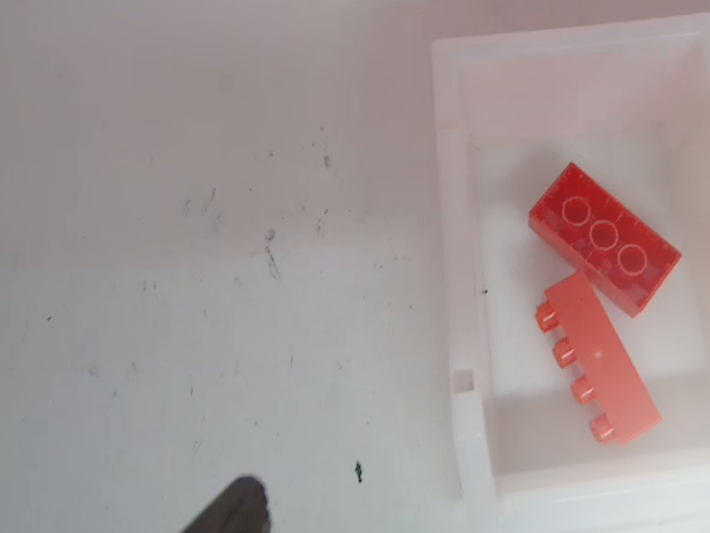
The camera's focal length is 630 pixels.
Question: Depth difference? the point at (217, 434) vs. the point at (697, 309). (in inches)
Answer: 1.9 inches

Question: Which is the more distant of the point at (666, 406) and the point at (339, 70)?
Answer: The point at (339, 70)

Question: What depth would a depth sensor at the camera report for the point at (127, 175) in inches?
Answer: 14.0 inches

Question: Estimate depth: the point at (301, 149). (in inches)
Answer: 13.3 inches

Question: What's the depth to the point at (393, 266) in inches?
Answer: 12.2 inches

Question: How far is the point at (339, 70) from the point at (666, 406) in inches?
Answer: 9.0 inches

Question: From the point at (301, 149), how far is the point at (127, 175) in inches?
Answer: 3.4 inches

